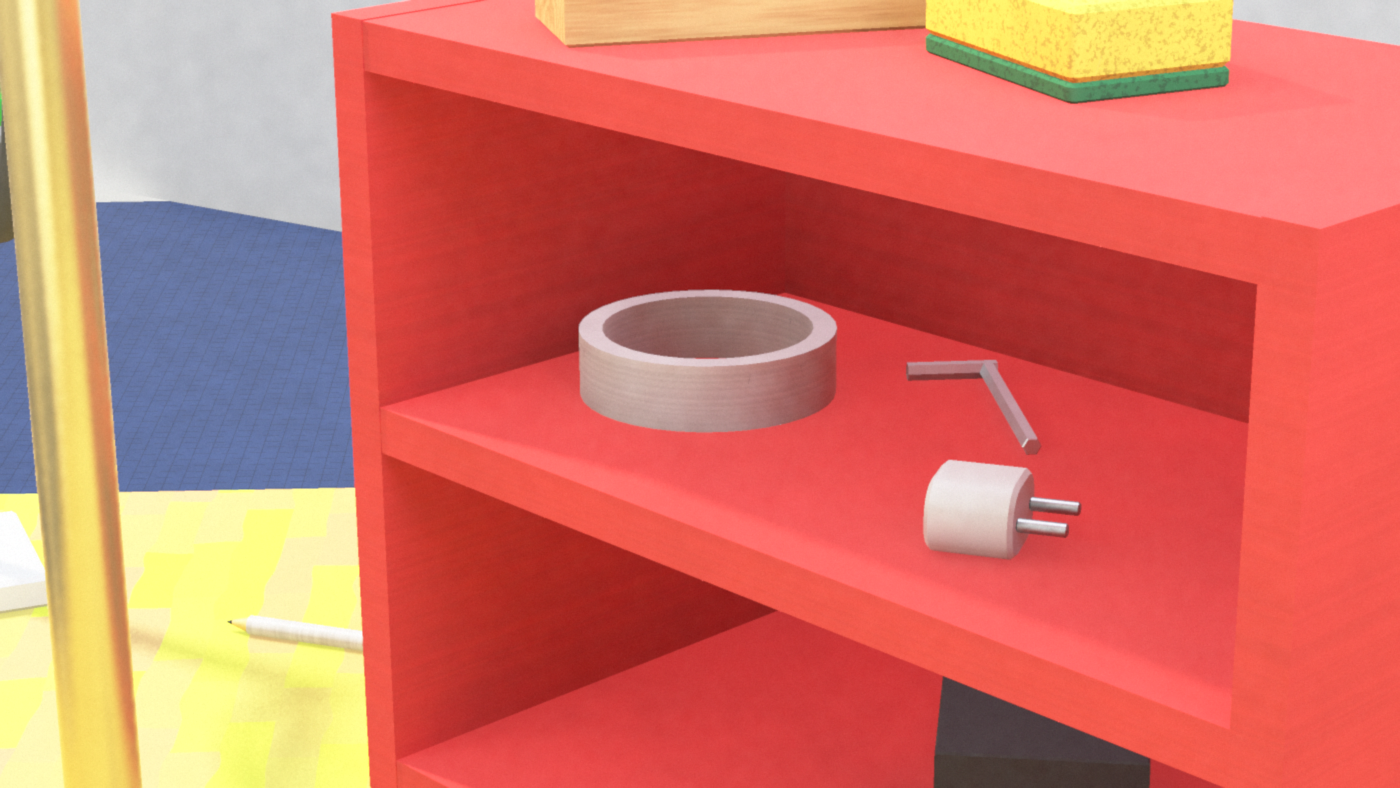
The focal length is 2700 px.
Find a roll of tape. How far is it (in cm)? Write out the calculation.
Position in the image: (707, 382)
Edges: (580, 361), (836, 361)
Span in the image = 836 − 580 = 256 px
True span ≈ 9.0 cm
Depth = focal length × true span ÷ span in the image = 2700 × 9.0 ÷ 256 = 94.9 cm
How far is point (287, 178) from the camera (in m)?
5.452
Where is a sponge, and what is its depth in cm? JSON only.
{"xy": [1087, 44], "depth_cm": 78.1}
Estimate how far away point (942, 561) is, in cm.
82.0
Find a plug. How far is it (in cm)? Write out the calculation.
Position in the image: (987, 510)
Edges: (997, 557), (1007, 466)
Span in the image = √((1007 − 997)² + (557 − 466)²) = 92 px
True span ≈ 2.9 cm
Depth = focal length × true span ÷ span in the image = 2700 × 2.9 ÷ 92 = 85.1 cm
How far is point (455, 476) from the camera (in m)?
0.936
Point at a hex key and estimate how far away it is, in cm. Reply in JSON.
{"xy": [993, 384], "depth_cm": 96.4}
